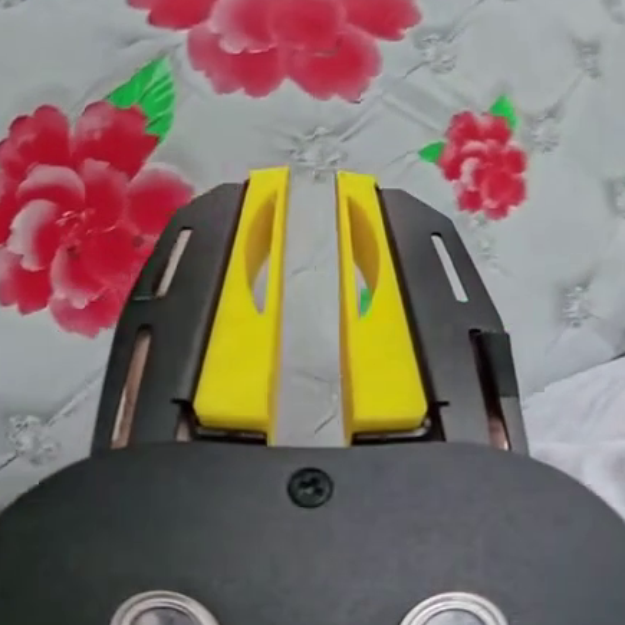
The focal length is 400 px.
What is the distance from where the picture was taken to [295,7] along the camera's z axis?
20.9cm

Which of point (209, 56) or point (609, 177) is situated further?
point (609, 177)

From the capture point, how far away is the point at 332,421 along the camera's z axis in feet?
0.822

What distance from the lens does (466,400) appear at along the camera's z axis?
7.2cm

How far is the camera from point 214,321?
0.269ft

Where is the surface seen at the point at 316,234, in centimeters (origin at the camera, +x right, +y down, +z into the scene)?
(0.2, -4.5, 23.5)

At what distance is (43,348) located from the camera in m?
0.208

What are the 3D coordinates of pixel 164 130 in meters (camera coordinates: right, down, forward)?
(-0.086, -0.099, 0.205)

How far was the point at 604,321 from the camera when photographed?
30.8 cm

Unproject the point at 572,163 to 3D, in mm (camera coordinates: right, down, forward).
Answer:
(218, -109, 279)

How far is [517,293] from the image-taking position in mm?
276

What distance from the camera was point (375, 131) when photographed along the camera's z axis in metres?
0.234

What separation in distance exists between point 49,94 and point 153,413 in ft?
0.723

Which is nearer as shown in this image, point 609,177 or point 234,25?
point 234,25

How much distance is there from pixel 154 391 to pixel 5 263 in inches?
7.70

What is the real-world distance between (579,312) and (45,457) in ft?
1.278

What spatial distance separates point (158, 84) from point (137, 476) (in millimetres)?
219

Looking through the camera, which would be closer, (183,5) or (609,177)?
(183,5)

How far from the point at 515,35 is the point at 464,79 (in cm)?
7.9

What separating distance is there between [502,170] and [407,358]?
24.3cm

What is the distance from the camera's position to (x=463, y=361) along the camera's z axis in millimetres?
76
